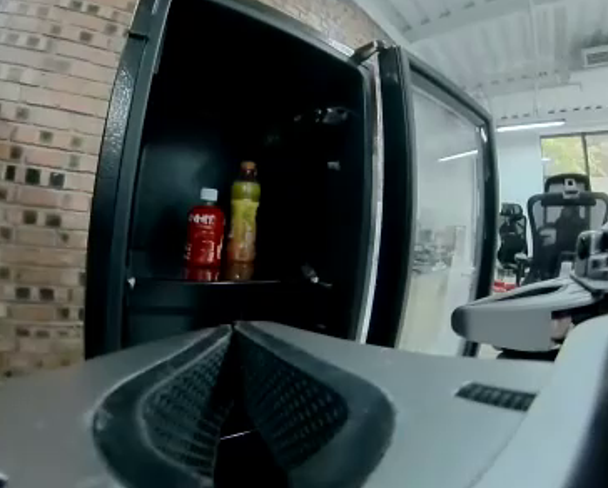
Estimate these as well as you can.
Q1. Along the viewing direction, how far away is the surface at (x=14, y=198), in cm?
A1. 40.7 cm

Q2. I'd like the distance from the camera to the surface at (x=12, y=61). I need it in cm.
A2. 28.7 cm

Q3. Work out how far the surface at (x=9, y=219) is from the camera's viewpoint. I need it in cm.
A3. 40.7 cm

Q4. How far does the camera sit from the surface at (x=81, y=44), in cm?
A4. 43.1 cm

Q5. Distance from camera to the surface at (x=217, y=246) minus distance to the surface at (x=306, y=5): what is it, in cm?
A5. -75.3 cm

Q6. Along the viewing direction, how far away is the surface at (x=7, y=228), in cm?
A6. 40.8 cm

